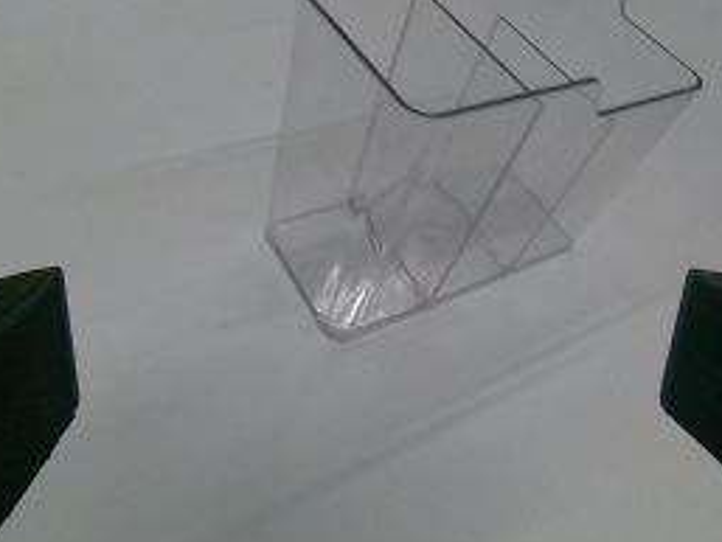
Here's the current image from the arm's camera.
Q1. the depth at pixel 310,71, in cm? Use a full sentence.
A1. From the viewpoint of this photo, pixel 310,71 is 17.1 centimeters away.

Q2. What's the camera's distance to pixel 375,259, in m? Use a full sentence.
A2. Pixel 375,259 lies at roughly 0.181 meters from the camera.

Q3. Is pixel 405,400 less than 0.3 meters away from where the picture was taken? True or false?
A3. true

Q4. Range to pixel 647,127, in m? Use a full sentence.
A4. Pixel 647,127 is at a depth of 0.209 meters.

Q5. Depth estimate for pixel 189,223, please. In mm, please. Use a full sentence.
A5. From the lens, pixel 189,223 is about 233 millimeters away.

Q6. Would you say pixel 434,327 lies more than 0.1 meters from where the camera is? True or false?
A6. true

